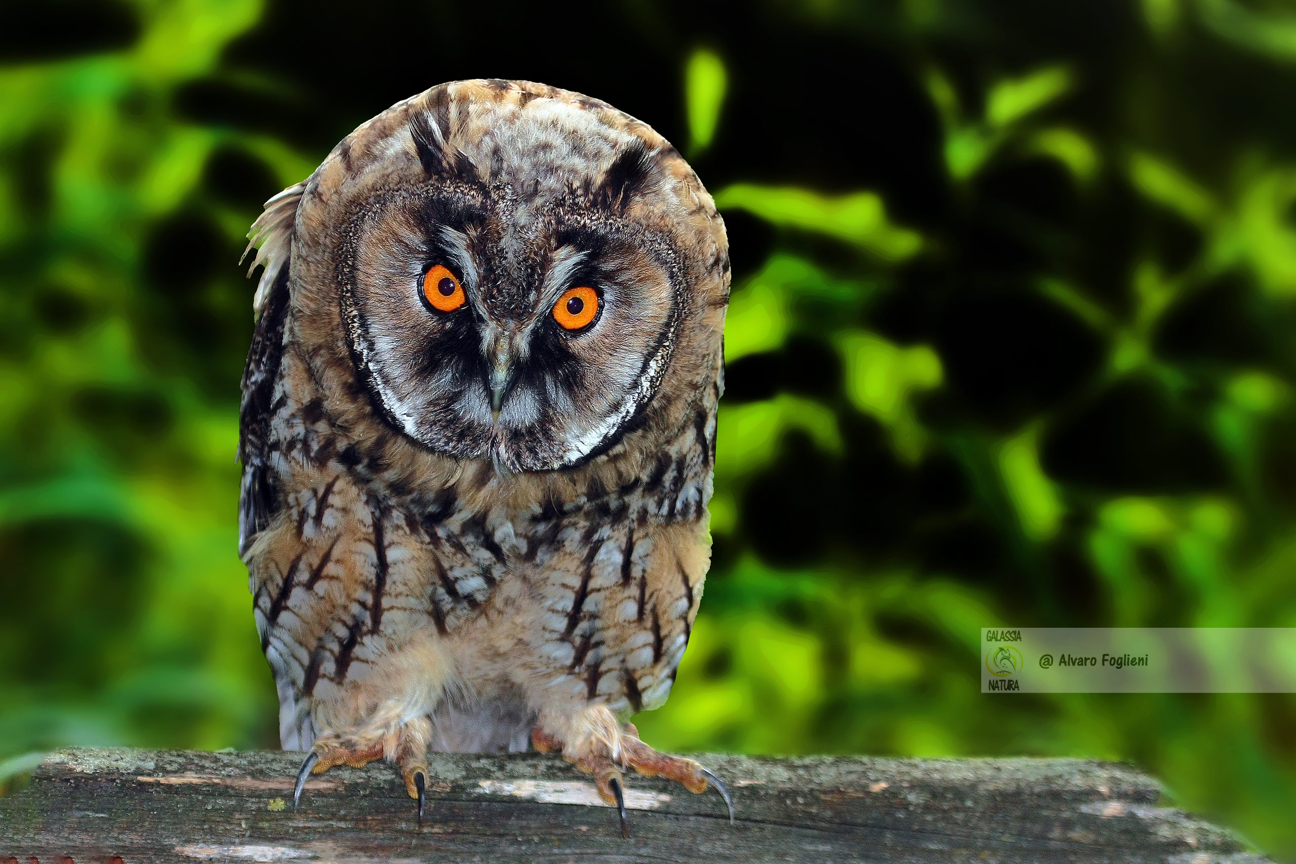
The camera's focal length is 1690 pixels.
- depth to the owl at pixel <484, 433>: 0.522 metres
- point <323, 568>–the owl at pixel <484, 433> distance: 0.073 metres
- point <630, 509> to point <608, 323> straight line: 0.070 metres
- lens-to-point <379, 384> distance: 0.524 metres
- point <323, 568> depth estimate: 0.545 metres
